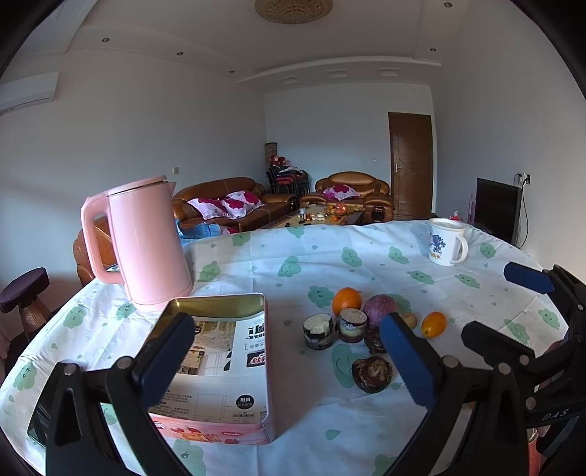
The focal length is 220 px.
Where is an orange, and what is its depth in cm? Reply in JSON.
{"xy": [347, 298], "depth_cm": 29.9}
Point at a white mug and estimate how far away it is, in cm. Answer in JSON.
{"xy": [446, 233], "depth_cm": 40.4}
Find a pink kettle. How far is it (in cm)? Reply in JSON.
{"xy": [153, 273], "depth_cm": 33.6}
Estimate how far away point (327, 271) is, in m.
0.452
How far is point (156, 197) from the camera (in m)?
0.318
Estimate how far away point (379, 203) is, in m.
3.203
